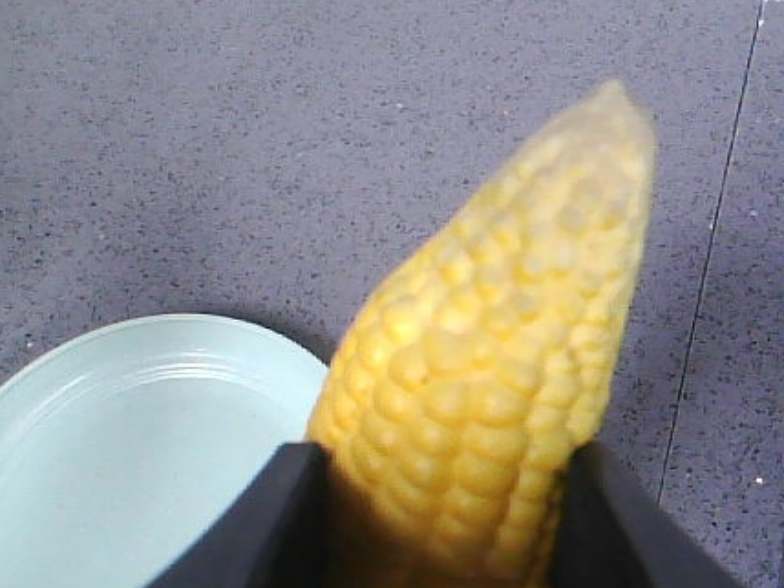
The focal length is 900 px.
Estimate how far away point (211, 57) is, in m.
0.535
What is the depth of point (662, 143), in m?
0.493
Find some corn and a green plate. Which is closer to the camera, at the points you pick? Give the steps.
Corn: pixel (468, 384), depth ≈ 10.4 cm
Green plate: pixel (119, 444), depth ≈ 40.8 cm
Compare the depths: 10.4 < 40.8
Answer: corn
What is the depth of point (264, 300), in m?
0.452
